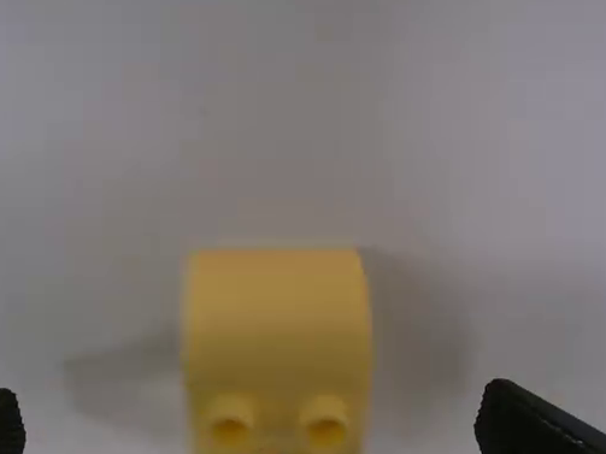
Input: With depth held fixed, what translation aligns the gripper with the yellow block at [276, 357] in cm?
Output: 0.4 cm to the right, 2.2 cm up
